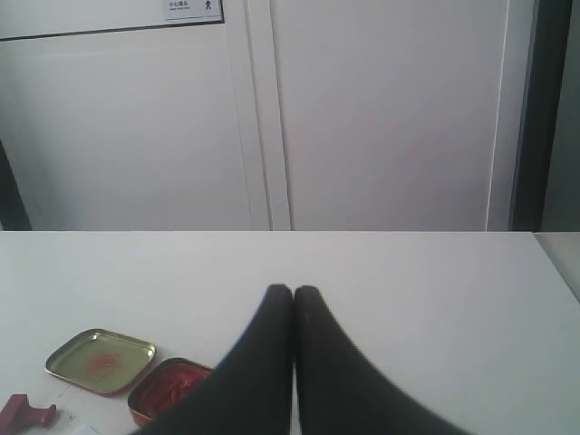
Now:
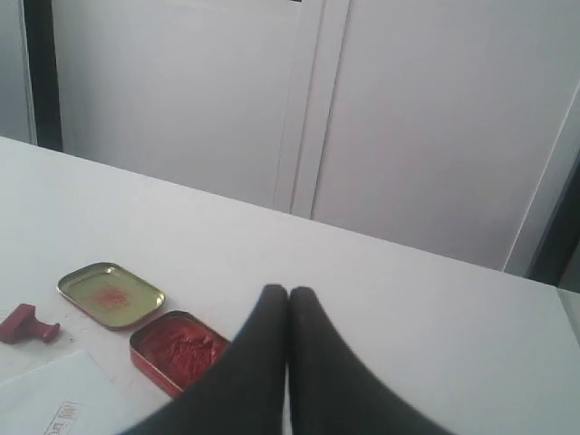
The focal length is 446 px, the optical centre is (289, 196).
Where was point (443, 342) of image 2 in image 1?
[438, 315]
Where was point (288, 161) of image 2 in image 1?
[253, 179]
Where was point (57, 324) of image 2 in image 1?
[53, 406]
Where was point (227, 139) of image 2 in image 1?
[188, 173]
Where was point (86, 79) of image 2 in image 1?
[34, 152]
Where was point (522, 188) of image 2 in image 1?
[479, 145]
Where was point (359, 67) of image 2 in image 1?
[294, 72]
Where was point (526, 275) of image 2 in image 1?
[508, 226]
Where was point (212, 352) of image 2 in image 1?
hidden
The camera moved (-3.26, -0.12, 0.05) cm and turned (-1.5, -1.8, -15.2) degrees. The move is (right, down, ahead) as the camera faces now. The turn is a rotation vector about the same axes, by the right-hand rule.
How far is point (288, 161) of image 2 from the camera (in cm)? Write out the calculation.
In image 1: (253, 179)
Lens distortion: small
Corrected for the turn = (253, 179) rotated by (1.5, 1.8, 15.2) degrees = (274, 160)
Shift in x = 274 − 288 = -14 px
Pixels from centre = 274 − 289 = -15 px
Depth = (focal length × move right − pixels from centre × move ahead) / shift = (446 × (-3.26) − (-15) × 0.05) / (-14) = (-1453.96 − (-0.75)) / (-14) = -1453.21 / (-14) = 103.8 cm
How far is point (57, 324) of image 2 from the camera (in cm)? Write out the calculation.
In image 1: (53, 406)
Lens distortion: small
Corrected for the turn = (53, 406) rotated by (1.5, 1.8, 15.2) degrees = (29, 323)
Shift in x = 29 − 57 = -28 px
Pixels from centre = 29 − 289 = -260 px
Depth = (focal length × move right − pixels from centre × move ahead) / shift = (446 × (-3.26) − (-260) × 0.05) / (-28) = (-1453.96 − (-13)) / (-28) = -1440.96 / (-28) = 51.5 cm
